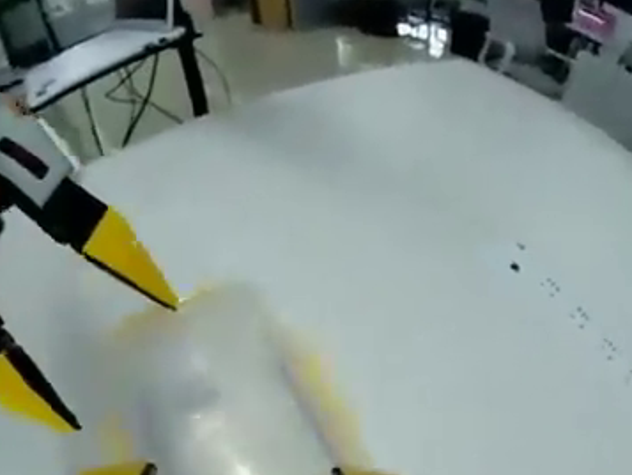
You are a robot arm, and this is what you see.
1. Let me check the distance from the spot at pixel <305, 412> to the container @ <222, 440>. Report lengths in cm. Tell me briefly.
Best guess: 5.9 cm.
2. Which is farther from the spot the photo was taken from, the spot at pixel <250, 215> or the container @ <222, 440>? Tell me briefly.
That's the spot at pixel <250, 215>.
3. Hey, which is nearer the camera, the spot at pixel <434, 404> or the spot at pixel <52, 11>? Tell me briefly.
The spot at pixel <434, 404> is closer to the camera.
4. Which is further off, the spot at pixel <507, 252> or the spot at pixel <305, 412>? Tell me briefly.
The spot at pixel <507, 252> is the more distant one.
